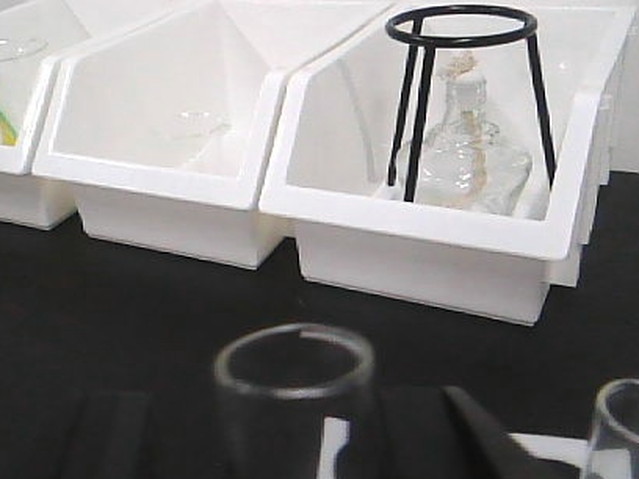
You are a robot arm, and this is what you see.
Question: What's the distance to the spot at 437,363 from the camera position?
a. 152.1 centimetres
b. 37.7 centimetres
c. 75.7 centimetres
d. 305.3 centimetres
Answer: b

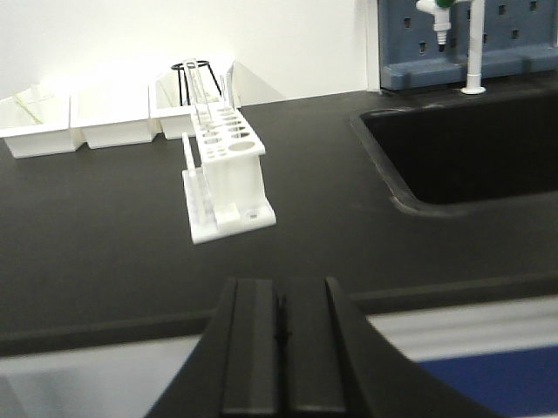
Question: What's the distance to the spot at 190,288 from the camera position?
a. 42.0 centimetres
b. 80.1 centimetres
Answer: a

